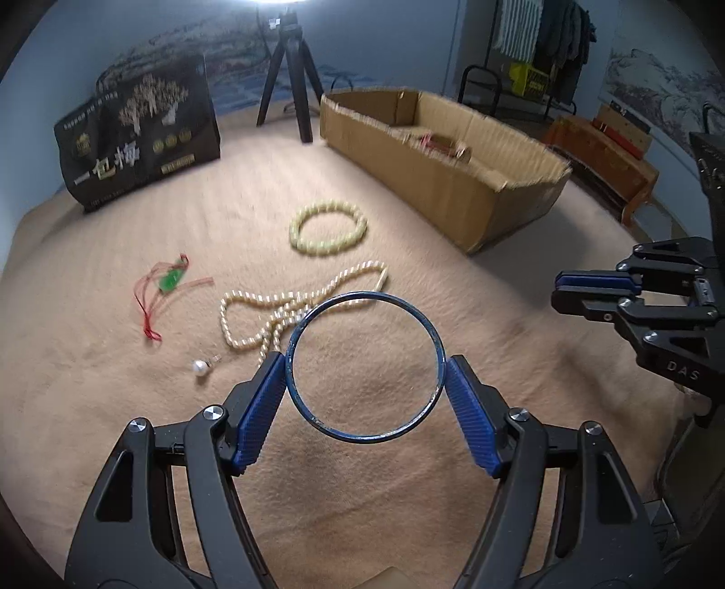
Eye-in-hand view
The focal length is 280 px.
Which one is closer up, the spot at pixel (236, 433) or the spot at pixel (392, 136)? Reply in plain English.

The spot at pixel (236, 433) is closer.

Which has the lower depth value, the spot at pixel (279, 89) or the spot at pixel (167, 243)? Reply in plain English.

Looks like the spot at pixel (167, 243).

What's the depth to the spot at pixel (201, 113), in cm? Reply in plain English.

The depth is 24.7 cm.

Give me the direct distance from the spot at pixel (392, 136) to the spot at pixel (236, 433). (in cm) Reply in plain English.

Best guess: 21.5 cm.

